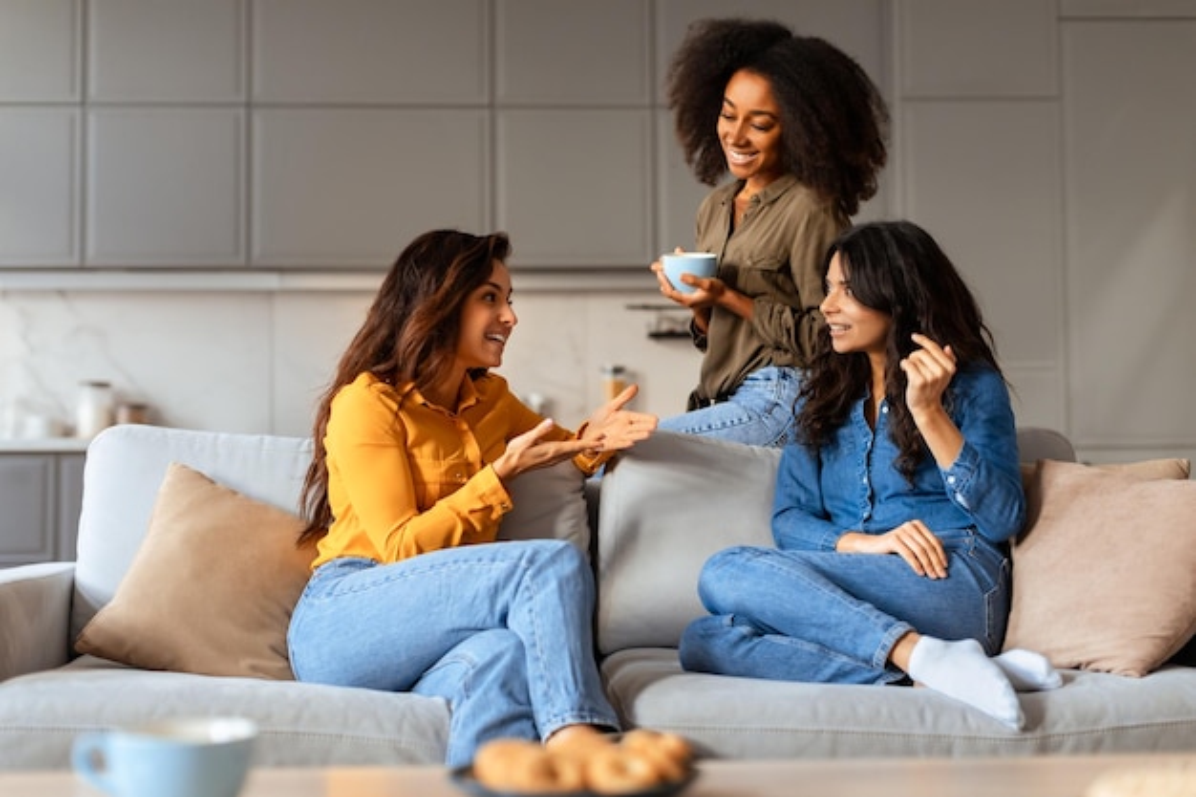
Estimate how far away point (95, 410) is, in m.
5.414
